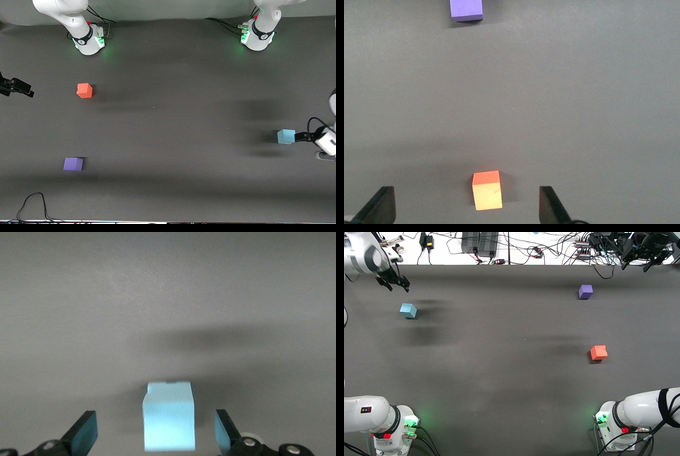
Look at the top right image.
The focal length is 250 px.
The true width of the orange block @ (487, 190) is 0.063 m.
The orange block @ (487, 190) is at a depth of 0.540 m.
